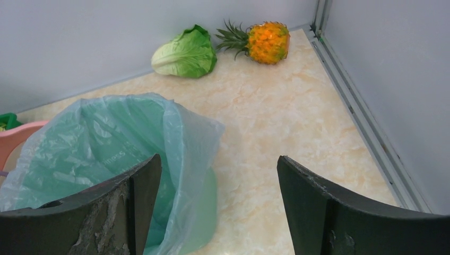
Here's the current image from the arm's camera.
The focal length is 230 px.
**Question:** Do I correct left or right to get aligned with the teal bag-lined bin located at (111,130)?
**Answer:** Should be left.

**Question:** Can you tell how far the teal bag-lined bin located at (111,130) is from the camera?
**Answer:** Approximately 35.3 cm.

